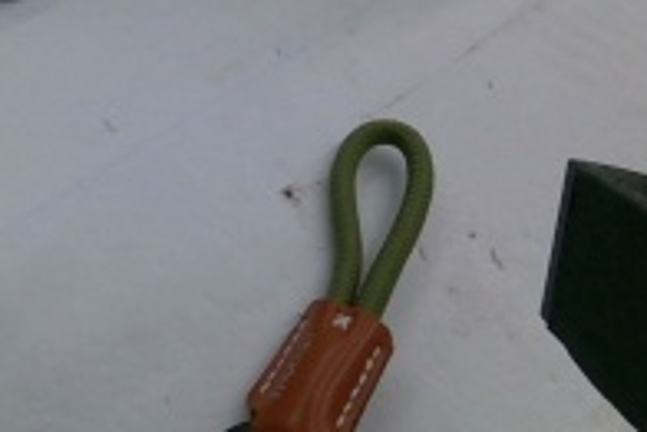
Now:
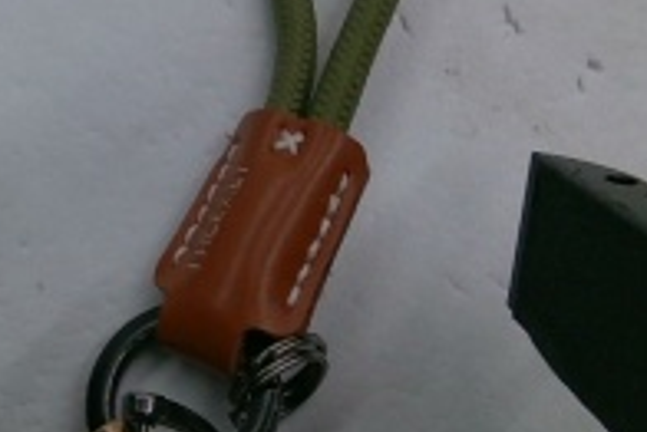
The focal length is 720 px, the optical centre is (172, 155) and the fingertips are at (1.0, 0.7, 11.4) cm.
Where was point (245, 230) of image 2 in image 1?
[311, 375]
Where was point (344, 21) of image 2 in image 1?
[381, 246]
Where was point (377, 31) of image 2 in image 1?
[403, 256]
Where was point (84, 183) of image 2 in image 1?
[199, 334]
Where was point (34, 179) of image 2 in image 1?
[165, 327]
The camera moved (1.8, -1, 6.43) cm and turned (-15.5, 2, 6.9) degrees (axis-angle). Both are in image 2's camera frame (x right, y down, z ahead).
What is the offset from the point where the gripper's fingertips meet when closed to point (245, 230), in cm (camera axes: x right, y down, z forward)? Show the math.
Same point in image 1: (311, 375)
Lens distortion: small
Corrected for the turn = (311, 375) rotated by (15.5, -2, -6.9) degrees = (293, 158)
Disparity in y = 158 - 230 = -72 px
Pixels from centre = 158 - 155 = 3 px
Depth = (focal length · move down - pixels from centre · move ahead) / disparity = (720 · (-1) - 3 · 6.43) / (-72) = (-720 - 19.29) / (-72) = -739.29 / (-72) = 10.3 cm
Right of the camera = (x - centre x) · depth / focal length = (245 - 172) · 10.3 / 720 = 1.0 cm
Down from the camera = (y - centre y) · depth / focal length = (230 - 155) · 10.3 / 720 = 1.1 cm
Offset = (right, down, depth) - fingertips = (1.0, 1.1, 10.3) - (1.0, 0.7, 11.4) = (0.0, 0.4, -1.1) cm
Between the fingers? yes
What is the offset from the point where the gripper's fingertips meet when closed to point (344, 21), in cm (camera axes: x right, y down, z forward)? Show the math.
Same point in image 1: (381, 246)
Lens distortion: small
Corrected for the turn = (381, 246) rotated by (15.5, -2, -6.9) degrees = (353, 26)
Disparity in x = 353 - 344 = 9 px, too small to triangulate
Estimated depth ≈ 12.5 cm
Right of the camera = (x - centre x) · depth / focal length = (344 - 172) · 12.5 / 720 = 3.0 cm
Down from the camera = (y - centre y) · depth / focal length = (21 - 155) · 12.5 / 720 = -2.3 cm
Offset = (right, down, depth) - fingertips = (3.0, -2.3, 12.5) - (1.0, 0.7, 11.4) = (2.0, -3.0, 1.1) cm
Between the fingers? no
